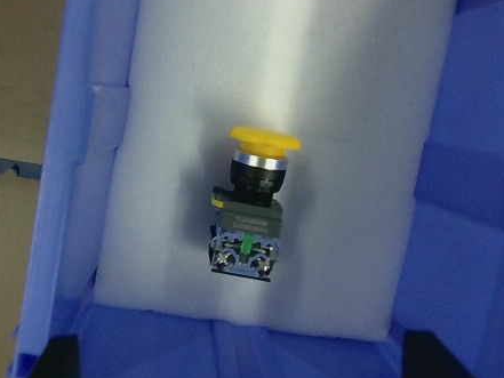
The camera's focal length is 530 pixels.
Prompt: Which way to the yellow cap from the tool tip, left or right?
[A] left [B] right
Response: [B]

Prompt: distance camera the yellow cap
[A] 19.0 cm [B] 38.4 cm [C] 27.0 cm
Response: [C]

